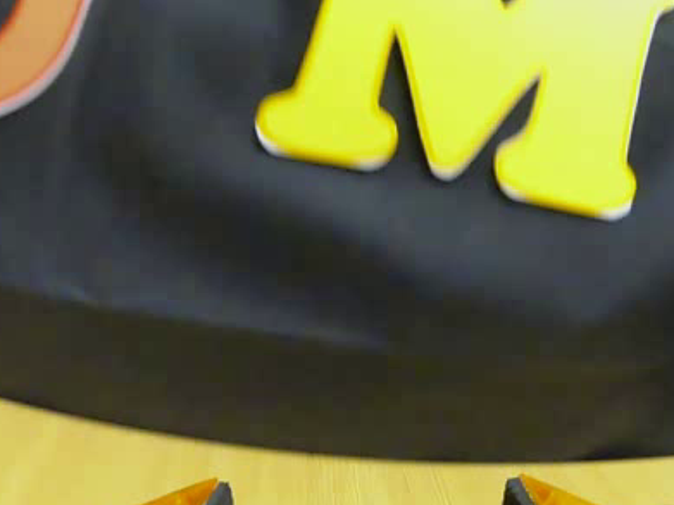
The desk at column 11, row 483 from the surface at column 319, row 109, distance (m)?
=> It comes to 0.470 m.
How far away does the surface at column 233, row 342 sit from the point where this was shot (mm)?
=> Somewhere near 463 mm.
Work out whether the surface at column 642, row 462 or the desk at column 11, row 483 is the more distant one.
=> It would be the surface at column 642, row 462.
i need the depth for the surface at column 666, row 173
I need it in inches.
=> Approximately 17.7 in.
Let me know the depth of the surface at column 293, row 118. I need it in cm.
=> I'd estimate 41.9 cm.
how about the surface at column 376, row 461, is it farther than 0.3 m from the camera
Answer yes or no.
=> yes
